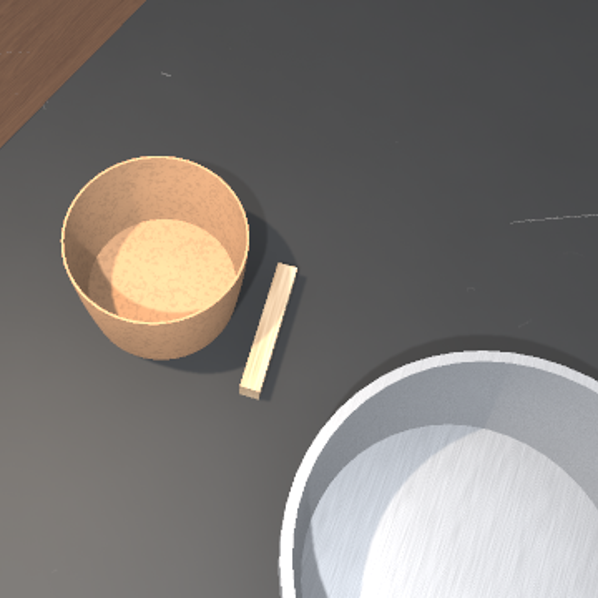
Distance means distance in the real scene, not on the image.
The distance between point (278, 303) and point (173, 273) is 2.3 in.
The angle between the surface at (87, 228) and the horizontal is 86 deg.
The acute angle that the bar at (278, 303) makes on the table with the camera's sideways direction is 75 deg.
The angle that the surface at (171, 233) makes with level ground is 0 deg.
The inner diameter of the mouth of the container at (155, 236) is 3.5 in.
